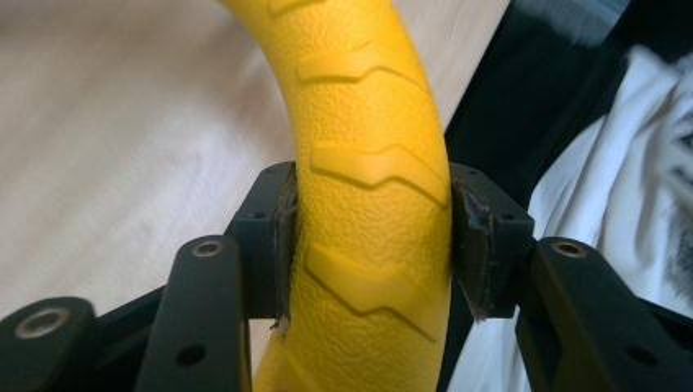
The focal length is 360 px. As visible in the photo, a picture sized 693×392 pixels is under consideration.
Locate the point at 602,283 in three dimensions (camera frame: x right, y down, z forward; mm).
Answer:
(46, 16, 63)

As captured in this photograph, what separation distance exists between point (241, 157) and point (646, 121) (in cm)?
26.5

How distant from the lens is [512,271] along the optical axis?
0.253ft

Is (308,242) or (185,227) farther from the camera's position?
(185,227)

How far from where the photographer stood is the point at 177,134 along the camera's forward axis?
0.17 meters

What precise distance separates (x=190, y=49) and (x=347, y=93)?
0.443 ft

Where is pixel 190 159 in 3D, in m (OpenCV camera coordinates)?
(-0.075, -0.018, 0.169)

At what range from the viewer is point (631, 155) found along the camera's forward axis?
227 mm

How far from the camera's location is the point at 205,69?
18.1 cm

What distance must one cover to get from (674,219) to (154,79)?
0.968ft

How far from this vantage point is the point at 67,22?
0.17 m

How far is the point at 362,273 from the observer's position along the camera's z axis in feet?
0.25

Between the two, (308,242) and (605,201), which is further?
(605,201)

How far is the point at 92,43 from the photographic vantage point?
0.17 m

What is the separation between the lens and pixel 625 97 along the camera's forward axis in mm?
246

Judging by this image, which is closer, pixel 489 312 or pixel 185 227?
pixel 489 312

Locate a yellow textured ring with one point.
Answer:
(371, 203)
